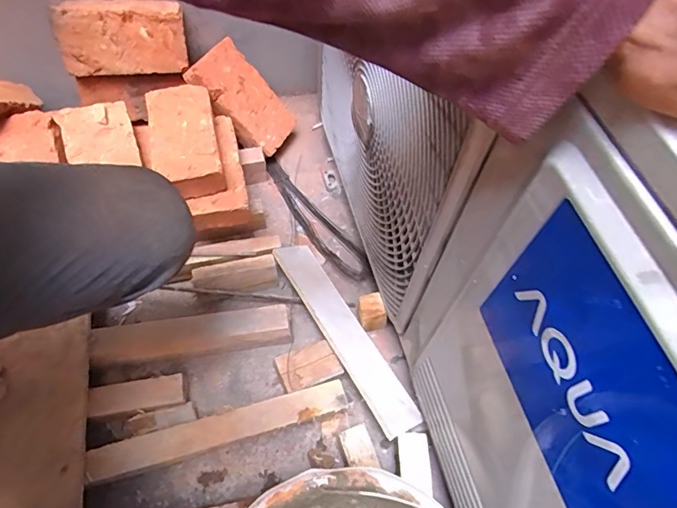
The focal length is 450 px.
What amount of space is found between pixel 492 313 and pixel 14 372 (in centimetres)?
60.8

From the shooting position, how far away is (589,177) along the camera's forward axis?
0.223 metres

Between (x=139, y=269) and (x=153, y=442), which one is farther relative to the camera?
(x=153, y=442)

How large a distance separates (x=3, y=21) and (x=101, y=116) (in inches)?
8.84

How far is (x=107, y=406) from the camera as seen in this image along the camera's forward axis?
57.8 centimetres

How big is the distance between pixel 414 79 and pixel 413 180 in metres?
0.192

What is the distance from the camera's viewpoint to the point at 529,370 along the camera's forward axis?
308 mm

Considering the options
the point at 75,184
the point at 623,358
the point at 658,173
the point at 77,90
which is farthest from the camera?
the point at 77,90

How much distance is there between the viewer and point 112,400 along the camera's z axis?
0.582 m

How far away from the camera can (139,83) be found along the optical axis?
2.465 feet

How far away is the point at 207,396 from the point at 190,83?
494mm

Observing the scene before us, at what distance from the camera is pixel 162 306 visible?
713 mm

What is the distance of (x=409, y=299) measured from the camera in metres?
0.562

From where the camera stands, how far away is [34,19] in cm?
70.0

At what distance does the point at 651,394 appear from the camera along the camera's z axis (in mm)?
209

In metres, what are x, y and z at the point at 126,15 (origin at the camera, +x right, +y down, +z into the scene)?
(-0.316, -0.353, 0.660)

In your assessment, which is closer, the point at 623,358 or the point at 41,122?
the point at 623,358

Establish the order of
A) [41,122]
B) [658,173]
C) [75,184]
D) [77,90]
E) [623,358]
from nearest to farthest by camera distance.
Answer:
[658,173], [623,358], [75,184], [41,122], [77,90]

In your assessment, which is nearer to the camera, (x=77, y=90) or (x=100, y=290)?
(x=100, y=290)

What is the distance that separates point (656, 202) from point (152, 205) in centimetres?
36.1

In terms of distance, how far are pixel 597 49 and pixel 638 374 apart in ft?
0.479

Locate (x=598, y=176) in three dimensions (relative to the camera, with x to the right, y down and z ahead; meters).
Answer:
(0.124, -0.037, 0.219)

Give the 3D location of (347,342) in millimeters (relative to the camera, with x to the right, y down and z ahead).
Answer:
(12, 127, 649)
